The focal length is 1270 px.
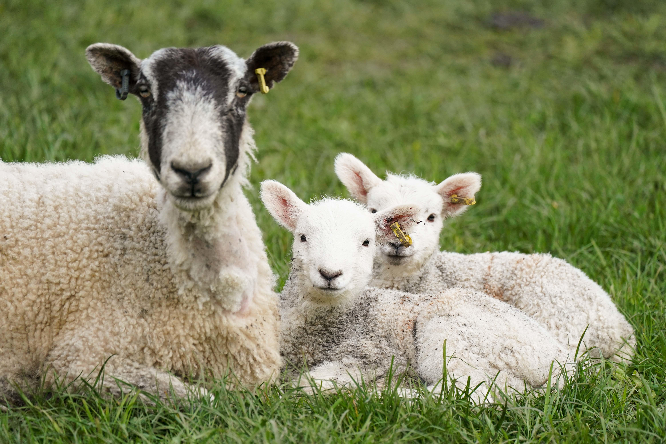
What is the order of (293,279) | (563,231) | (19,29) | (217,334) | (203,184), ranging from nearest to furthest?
(203,184)
(217,334)
(293,279)
(563,231)
(19,29)

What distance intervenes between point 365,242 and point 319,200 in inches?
89.8

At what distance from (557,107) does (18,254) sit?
10688 millimetres

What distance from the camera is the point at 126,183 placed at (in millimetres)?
7156

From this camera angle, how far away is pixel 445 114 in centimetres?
1664

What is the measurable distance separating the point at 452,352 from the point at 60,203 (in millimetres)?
2282

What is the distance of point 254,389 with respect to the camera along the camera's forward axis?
684 centimetres

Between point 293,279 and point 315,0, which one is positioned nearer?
point 293,279

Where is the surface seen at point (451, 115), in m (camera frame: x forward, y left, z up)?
(16.58, -1.55, 1.39)

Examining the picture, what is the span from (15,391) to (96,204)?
1.13 metres

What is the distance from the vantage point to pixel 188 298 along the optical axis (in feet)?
21.7

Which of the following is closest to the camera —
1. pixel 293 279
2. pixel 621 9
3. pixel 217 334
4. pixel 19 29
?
pixel 217 334

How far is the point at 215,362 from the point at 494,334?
1.56 meters

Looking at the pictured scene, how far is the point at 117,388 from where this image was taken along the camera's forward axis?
630cm

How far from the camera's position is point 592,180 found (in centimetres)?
1270

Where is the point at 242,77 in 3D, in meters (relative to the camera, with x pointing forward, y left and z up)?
(6.18, 0.44, 0.70)

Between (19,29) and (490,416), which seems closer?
(490,416)

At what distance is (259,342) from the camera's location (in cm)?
695

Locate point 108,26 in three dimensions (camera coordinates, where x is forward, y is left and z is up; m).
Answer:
(17.75, 3.13, 2.74)

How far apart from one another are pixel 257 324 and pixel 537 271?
2.45 m

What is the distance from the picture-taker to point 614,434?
624 cm

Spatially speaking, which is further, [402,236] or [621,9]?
[621,9]

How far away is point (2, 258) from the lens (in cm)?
652
